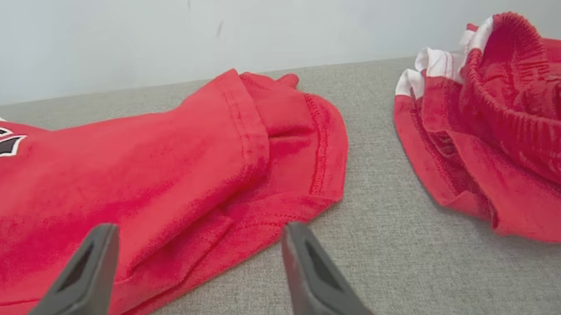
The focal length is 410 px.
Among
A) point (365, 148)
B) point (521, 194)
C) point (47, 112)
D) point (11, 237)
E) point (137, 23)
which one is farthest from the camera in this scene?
point (137, 23)

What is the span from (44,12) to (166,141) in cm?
40.0

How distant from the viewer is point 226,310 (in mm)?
163

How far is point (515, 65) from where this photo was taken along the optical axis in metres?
0.235

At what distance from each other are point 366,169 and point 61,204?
15.8 centimetres

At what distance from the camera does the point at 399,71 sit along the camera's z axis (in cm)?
34.8

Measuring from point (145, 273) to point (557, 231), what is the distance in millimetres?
163

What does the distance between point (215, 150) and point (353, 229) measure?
0.076m

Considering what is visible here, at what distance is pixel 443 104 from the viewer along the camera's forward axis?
25.6cm

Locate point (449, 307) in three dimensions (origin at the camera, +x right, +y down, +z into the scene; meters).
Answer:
(0.064, 0.058, 0.164)

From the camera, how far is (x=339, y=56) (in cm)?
52.8

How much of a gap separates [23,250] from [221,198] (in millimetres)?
92

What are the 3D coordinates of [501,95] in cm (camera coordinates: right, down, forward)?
(10.7, -3.0, 22.3)

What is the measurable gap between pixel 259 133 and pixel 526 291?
0.130m

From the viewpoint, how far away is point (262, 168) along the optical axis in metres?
0.200

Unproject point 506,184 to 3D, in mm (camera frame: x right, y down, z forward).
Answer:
(99, 13, 198)

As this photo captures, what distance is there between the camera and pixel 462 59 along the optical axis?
251 millimetres

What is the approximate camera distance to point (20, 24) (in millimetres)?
489

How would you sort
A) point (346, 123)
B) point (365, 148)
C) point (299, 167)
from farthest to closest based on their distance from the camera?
point (346, 123)
point (365, 148)
point (299, 167)

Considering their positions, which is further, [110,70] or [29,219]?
[110,70]

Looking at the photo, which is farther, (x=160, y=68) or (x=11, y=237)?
(x=160, y=68)

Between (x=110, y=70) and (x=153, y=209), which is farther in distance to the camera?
(x=110, y=70)

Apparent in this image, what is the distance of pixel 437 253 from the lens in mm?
184
